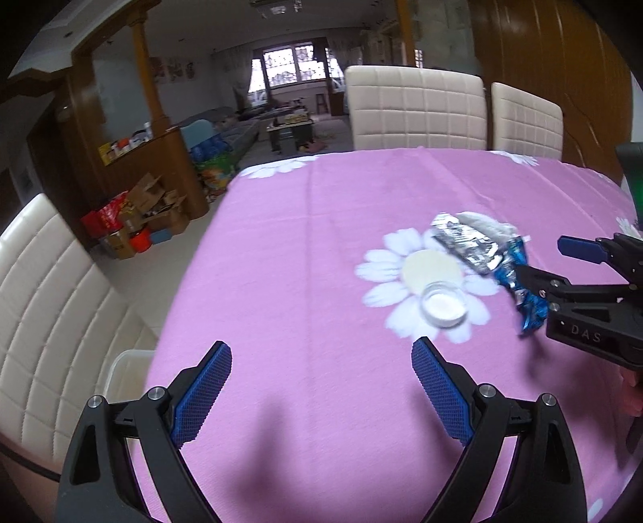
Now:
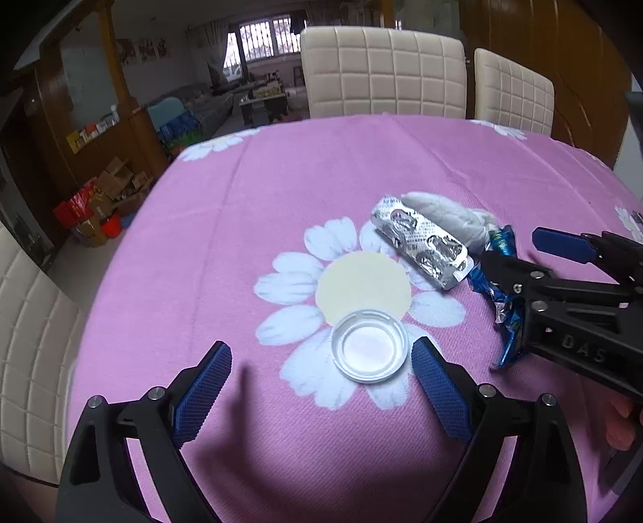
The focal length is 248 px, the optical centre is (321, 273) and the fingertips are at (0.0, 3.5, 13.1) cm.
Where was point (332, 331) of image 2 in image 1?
[417, 297]
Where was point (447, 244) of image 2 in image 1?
[483, 242]
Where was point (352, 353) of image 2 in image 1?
[433, 309]
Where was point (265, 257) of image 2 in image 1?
[358, 252]
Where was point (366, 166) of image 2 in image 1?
[417, 192]
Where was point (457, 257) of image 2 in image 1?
[490, 251]
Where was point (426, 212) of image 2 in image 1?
[474, 225]
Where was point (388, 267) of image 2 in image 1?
[445, 260]
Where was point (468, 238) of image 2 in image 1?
[500, 243]
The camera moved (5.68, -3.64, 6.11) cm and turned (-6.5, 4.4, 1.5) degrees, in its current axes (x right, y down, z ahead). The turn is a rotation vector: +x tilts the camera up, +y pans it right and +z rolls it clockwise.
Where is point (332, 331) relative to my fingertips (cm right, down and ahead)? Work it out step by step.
Match in image 1: (417, 297)
Lens distortion: small
Corrected for the turn = (417, 297) rotated by (6.5, -4.4, -1.5) degrees = (396, 266)
Parallax in y = 266 - 331 = -65 px
Pixels from centre = 266 - 273 = -7 px
Depth = (focal length × move down - pixels from centre × move ahead) / parallax = (248 × (-3.64) - (-7) × 6.11) / (-65) = (-902.72 - (-42.77)) / (-65) = -859.95 / (-65) = 13.2 cm
Right of the camera = (x - centre x) × depth / focal length = (332 - 321) × 13.2 / 248 = 0.6 cm
Down from the camera = (y - centre y) × depth / focal length = (331 - 273) × 13.2 / 248 = 3.1 cm
From the fingertips = (right, down, depth) - fingertips = (0.6, 3.1, 13.2) - (0.0, 3.5, 13.1) = (0.6, -0.4, 0.1) cm
Would closing now pinch that exact spot? yes
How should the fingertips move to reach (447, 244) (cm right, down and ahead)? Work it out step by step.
Match in image 1: (483, 242)
Lens distortion: too large to triangulate
Depth ≈ 13.0 cm
Right of the camera ≈ 7.3 cm
Down from the camera ≈ -1.7 cm
From the fingertips = (right, down, depth) - fingertips = (7.3, -1.7, 13.0) - (0.0, 3.5, 13.1) = (7.3, -5.2, -0.1) cm
Would closing now pinch that exact spot? no
